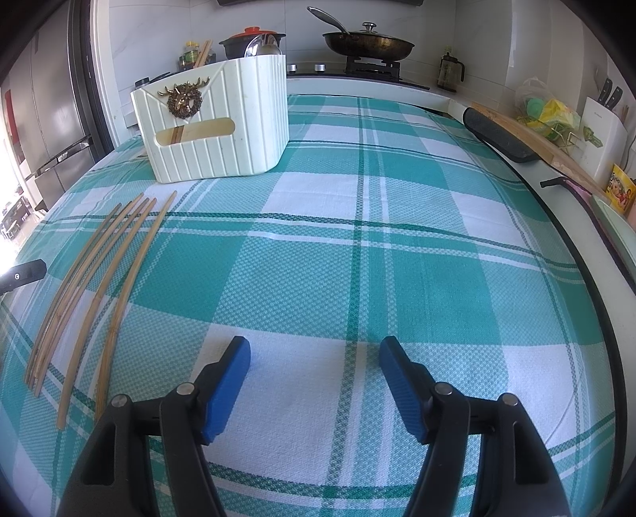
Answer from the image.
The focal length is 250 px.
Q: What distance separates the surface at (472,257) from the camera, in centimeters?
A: Around 16.0 cm.
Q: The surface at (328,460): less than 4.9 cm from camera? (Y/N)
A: N
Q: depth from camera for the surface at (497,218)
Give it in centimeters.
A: Estimated at 19.4 cm.
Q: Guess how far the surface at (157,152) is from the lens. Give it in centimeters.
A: Approximately 20.5 cm.
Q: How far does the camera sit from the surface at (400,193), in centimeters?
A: Roughly 21.2 cm from the viewpoint.
